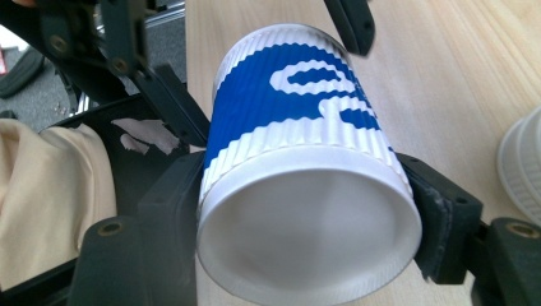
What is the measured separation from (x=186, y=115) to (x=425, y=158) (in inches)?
5.41

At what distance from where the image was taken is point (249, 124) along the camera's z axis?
0.223 feet

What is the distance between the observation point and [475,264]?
0.064 meters

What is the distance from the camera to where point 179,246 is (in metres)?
0.064

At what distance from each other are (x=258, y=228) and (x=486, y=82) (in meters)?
0.187

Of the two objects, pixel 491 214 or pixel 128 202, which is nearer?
pixel 491 214

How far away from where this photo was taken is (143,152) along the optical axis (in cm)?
30.6

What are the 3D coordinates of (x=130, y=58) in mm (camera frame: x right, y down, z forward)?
(-52, -35, 102)

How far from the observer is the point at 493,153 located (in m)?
0.158

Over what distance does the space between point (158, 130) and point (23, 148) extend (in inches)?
4.71

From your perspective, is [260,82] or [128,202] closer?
[260,82]

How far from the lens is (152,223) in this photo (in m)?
0.062

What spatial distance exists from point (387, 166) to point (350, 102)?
0.064ft

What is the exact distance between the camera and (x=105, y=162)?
296 mm

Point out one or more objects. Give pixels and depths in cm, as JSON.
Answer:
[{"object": "blue-and-white paper cup", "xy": [300, 167], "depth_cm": 5.5}]

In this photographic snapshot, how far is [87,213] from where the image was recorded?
26.5 centimetres

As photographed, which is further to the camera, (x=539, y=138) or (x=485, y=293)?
(x=539, y=138)

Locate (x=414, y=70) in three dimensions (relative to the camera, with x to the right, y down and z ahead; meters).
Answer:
(0.097, -0.055, 0.185)
